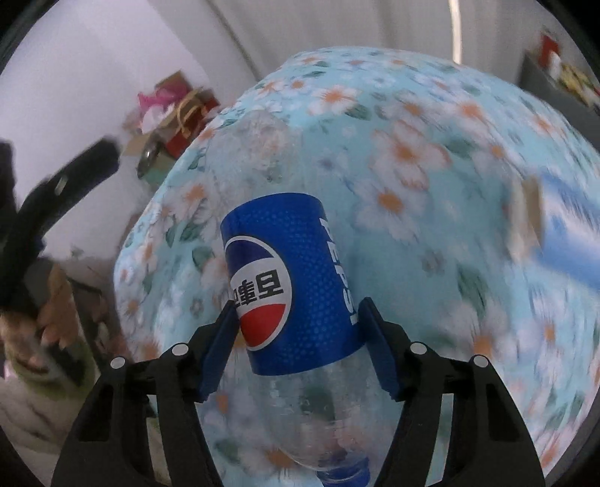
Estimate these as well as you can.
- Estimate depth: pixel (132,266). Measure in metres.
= 0.254
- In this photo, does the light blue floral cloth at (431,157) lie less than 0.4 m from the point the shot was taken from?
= yep
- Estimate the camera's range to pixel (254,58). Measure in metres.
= 0.936
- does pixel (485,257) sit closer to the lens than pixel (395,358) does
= nope
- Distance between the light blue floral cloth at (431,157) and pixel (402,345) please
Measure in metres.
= 0.159
